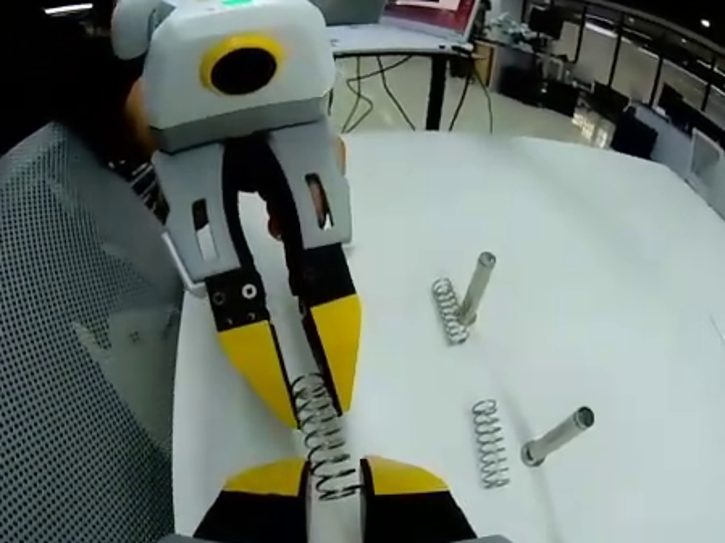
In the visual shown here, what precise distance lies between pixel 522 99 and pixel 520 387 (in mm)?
4773

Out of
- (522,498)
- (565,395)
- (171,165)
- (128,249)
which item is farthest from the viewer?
(128,249)

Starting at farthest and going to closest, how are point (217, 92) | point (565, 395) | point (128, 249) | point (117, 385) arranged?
point (128, 249)
point (565, 395)
point (117, 385)
point (217, 92)

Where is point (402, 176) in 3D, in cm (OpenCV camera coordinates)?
(5.0, -11.4, 40.0)

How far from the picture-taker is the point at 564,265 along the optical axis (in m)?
0.30

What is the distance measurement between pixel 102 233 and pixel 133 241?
3.5 centimetres

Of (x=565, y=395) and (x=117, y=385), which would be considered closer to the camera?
(x=117, y=385)

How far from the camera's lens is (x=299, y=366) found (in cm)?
20.9

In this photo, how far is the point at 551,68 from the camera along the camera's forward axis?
3.43 meters

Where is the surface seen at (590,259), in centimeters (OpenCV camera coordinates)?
(24.8, -2.0, 31.2)

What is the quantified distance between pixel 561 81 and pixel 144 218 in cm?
501.3

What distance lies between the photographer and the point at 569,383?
0.20 m

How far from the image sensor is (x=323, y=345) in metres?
0.13

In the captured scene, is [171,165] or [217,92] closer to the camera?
[217,92]

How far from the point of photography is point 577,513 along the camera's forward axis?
0.443 ft

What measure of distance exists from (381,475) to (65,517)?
0.523 feet

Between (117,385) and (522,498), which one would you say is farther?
(117,385)

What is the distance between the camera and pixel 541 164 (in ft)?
1.58

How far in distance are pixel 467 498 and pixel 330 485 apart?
3.59 inches

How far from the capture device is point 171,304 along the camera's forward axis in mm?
266

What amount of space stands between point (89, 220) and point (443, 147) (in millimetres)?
456

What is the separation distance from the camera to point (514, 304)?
0.26 m

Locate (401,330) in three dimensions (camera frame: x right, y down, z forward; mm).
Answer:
(27, 40, 233)
